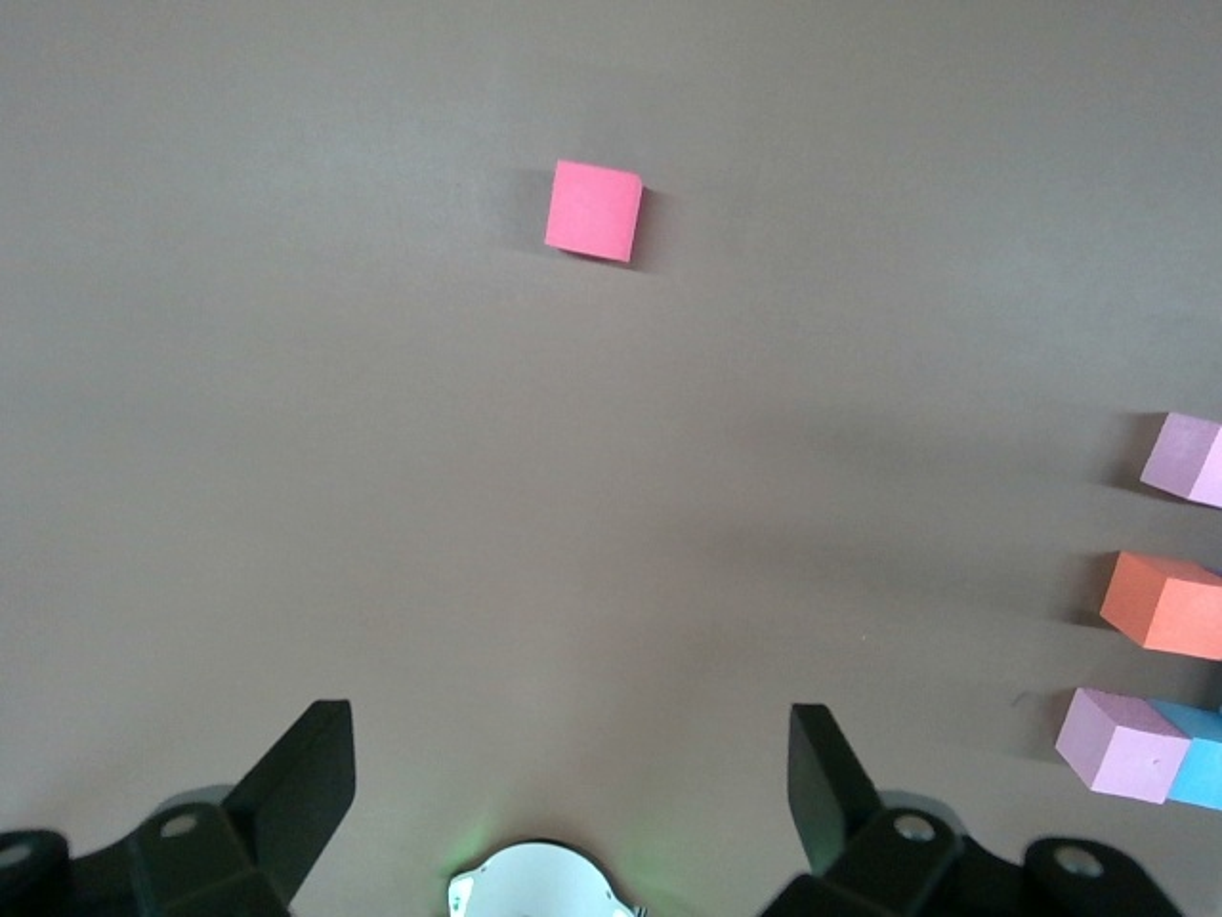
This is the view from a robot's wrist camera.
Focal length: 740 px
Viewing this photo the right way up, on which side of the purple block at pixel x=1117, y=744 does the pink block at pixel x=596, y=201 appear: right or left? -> left
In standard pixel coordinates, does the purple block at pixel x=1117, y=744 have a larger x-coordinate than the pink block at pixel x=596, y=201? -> yes
